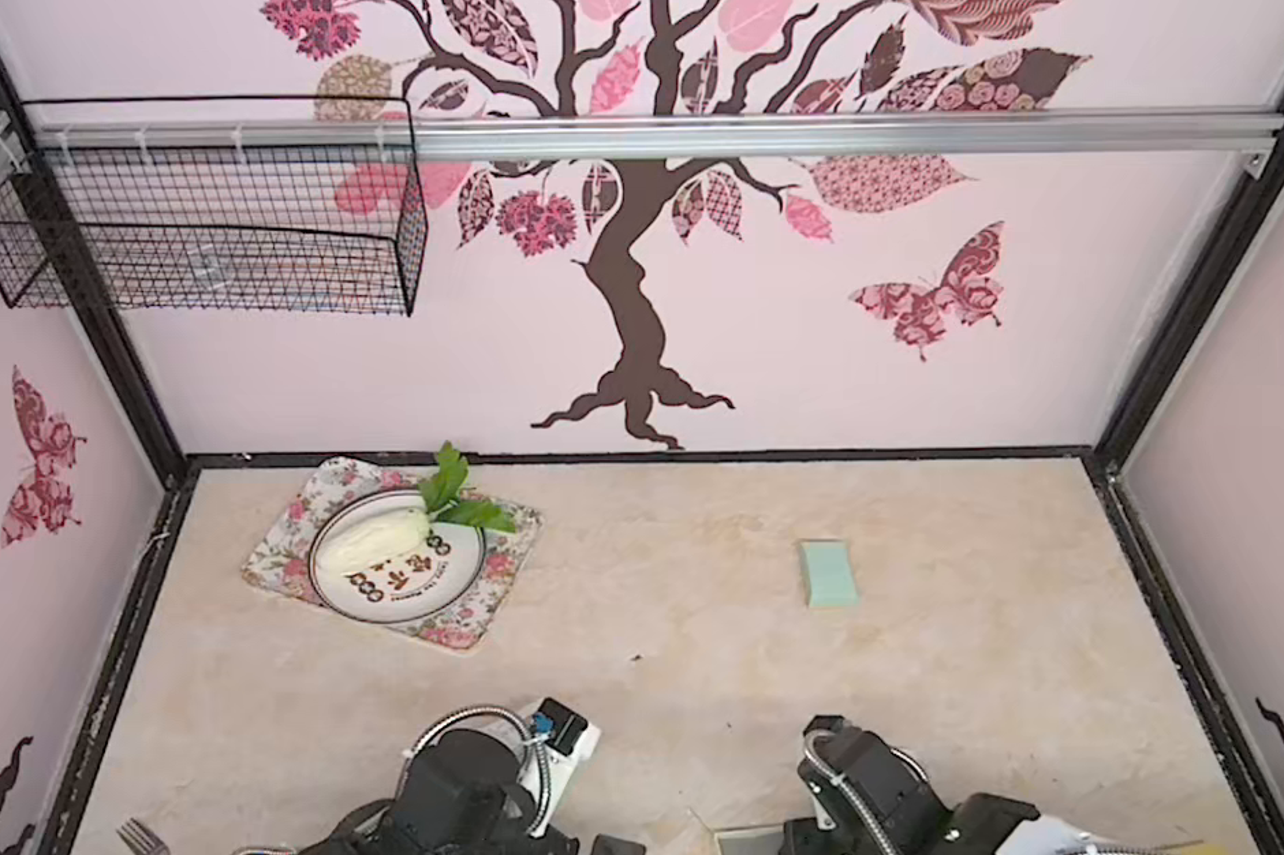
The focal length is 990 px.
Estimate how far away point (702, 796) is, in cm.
94.6
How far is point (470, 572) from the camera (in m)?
1.087
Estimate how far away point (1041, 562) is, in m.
1.131
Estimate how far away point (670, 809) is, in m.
0.942
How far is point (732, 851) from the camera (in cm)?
88.0
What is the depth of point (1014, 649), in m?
1.059
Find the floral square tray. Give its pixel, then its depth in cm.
(361, 540), 108.2 cm
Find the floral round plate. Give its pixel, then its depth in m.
(381, 557), 1.094 m
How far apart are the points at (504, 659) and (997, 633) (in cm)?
53.1
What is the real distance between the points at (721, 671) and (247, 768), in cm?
48.3
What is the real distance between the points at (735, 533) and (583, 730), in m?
0.487
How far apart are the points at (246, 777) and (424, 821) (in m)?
0.418
